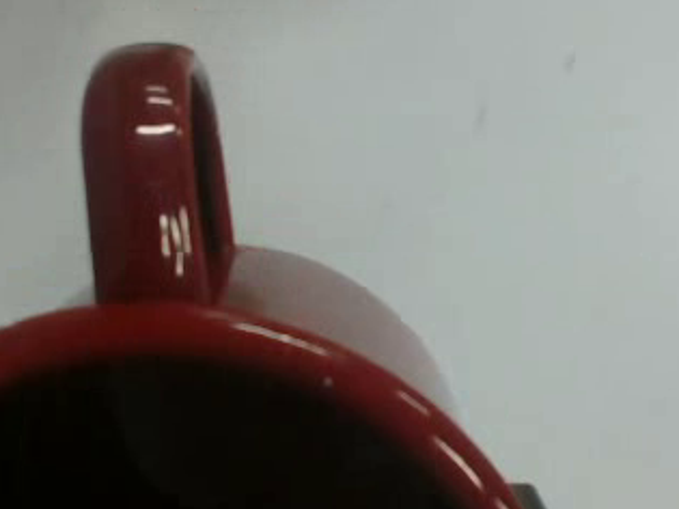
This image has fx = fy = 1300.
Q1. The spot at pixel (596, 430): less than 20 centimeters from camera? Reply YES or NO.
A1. NO

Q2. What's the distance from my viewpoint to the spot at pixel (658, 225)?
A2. about 43.5 centimeters

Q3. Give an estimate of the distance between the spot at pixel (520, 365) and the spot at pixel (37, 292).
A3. about 16.7 centimeters

